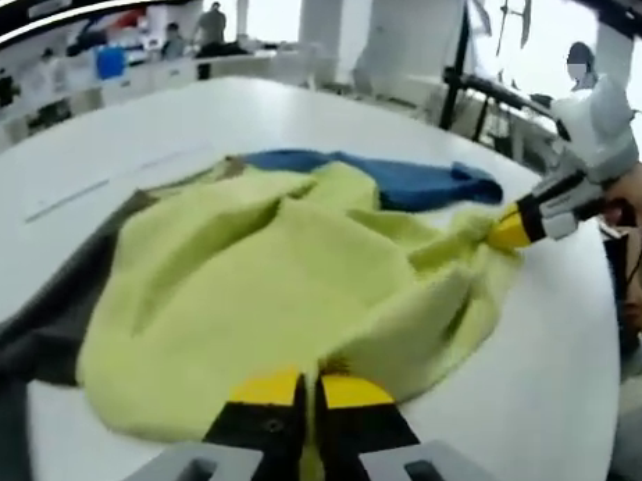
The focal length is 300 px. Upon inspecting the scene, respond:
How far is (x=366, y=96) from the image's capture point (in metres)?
3.646

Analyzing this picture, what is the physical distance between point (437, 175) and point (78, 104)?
4706 millimetres

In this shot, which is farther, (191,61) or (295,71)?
(295,71)

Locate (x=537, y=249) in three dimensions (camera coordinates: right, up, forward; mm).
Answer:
(249, -8, 273)

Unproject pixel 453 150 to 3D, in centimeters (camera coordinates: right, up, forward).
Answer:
(24.7, 16.7, 49.3)

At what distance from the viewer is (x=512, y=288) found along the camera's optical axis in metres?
0.221

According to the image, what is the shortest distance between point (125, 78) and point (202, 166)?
6.694 ft

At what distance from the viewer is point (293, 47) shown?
2151 millimetres

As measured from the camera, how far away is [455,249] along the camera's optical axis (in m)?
0.239

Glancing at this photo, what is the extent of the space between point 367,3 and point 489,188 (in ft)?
15.366

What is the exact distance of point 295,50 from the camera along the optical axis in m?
2.175

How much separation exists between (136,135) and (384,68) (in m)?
4.790

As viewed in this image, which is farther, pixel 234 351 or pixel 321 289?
pixel 321 289

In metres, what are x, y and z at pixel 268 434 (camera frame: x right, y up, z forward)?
(-0.014, -0.052, 0.067)

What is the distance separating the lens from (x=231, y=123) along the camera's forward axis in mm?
485

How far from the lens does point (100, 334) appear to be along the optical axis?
5.54 inches

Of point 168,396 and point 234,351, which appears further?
point 234,351

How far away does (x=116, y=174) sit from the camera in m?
0.314

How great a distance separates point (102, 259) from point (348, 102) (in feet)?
2.226

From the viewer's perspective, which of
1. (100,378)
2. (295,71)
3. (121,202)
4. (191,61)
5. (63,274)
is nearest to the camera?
(100,378)

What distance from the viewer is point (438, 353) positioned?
0.164 m

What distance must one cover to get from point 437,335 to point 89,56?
252.3 centimetres

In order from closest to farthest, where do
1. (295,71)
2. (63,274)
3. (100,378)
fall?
(100,378) → (63,274) → (295,71)
